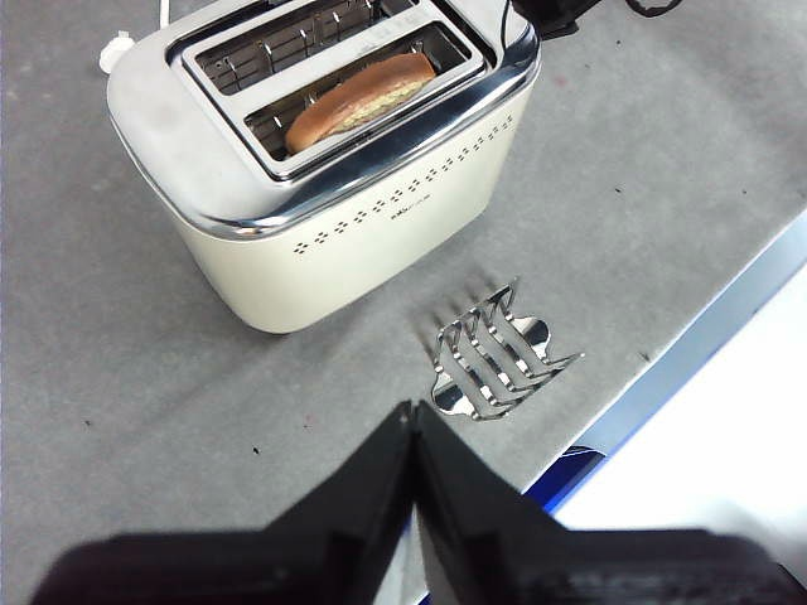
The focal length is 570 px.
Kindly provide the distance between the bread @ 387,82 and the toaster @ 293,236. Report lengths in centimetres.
10.1

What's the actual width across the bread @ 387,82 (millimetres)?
26

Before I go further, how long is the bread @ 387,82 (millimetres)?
97

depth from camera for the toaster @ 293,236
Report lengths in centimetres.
30.8

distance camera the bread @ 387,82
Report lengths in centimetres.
31.9

